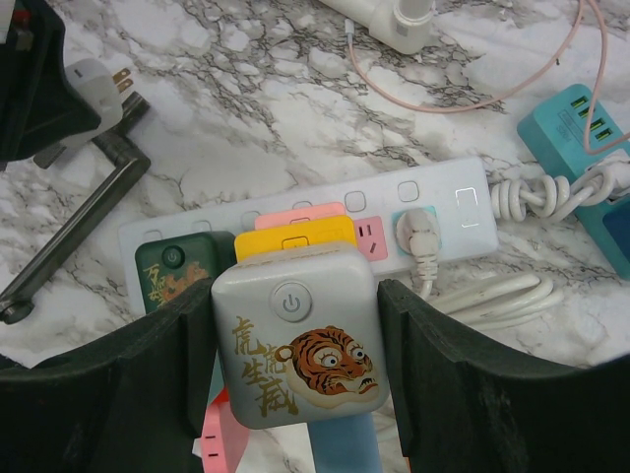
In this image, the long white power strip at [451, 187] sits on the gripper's right.
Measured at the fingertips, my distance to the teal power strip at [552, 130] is 26.5 cm.
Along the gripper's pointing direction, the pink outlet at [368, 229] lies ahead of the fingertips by 11.7 cm.
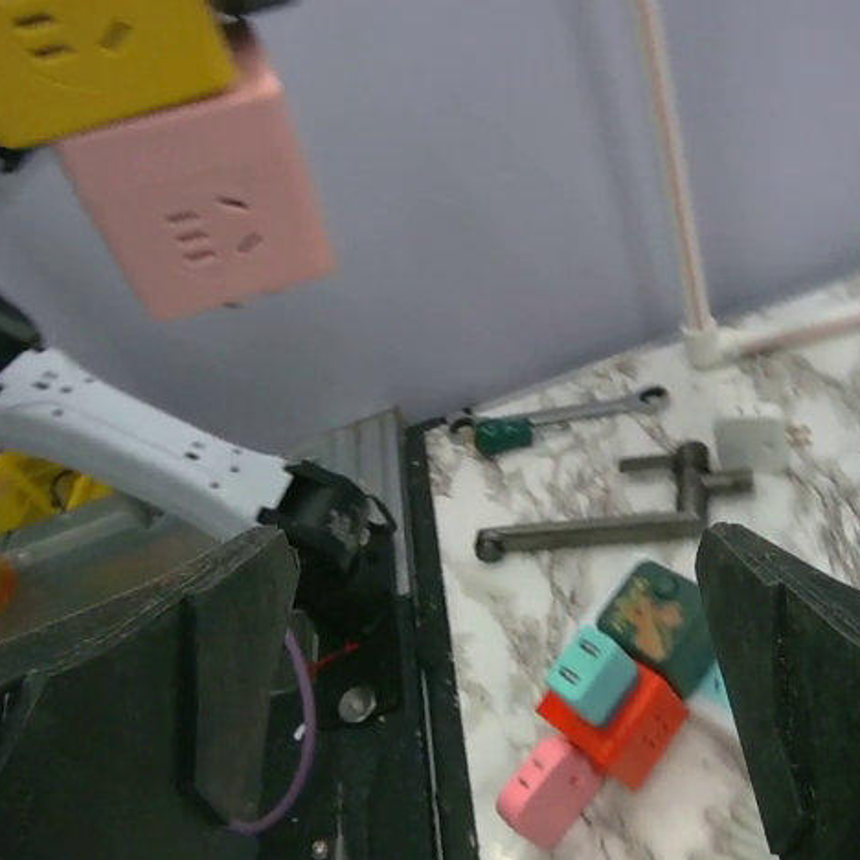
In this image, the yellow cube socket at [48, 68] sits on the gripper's left.
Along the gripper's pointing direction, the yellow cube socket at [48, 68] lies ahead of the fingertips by 9.0 cm.
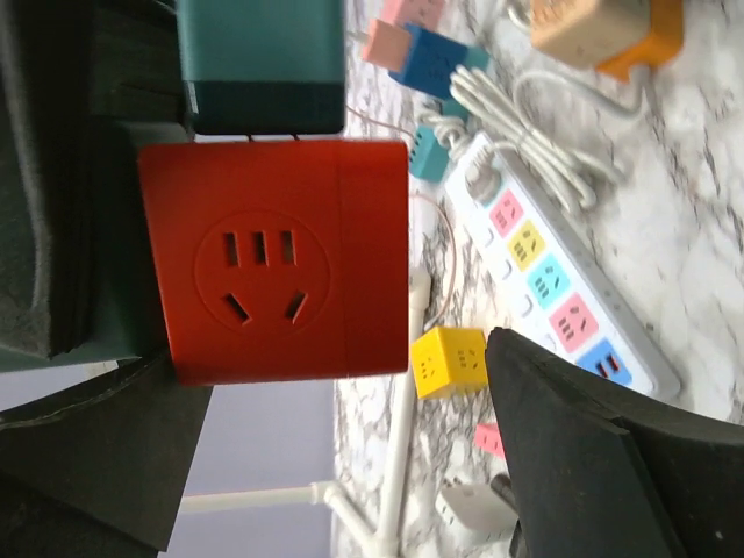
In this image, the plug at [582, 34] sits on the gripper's right.
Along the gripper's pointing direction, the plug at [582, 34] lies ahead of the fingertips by 24.2 cm.
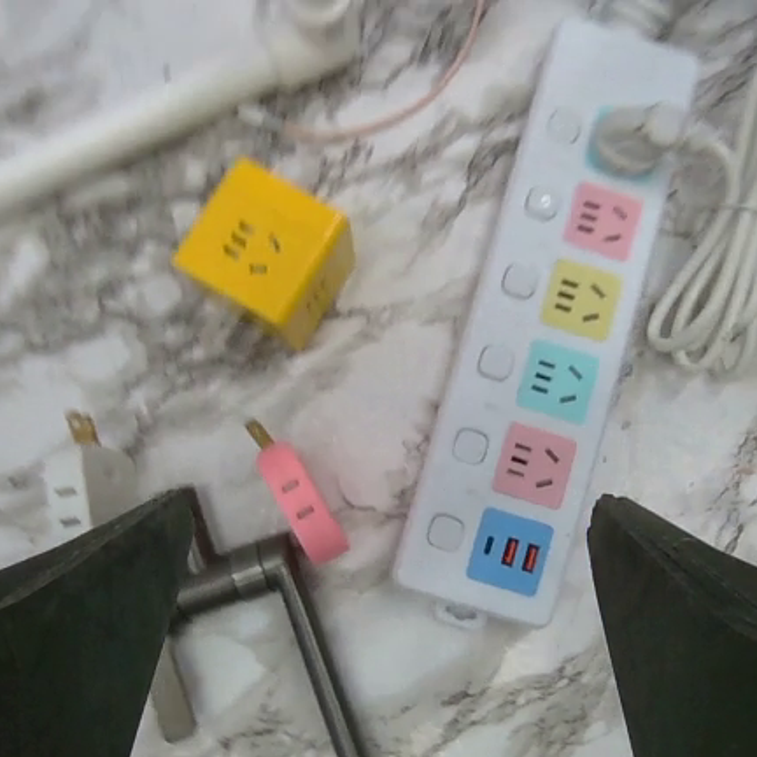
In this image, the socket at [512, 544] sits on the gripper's right.
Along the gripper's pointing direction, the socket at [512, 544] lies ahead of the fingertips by 8.3 cm.
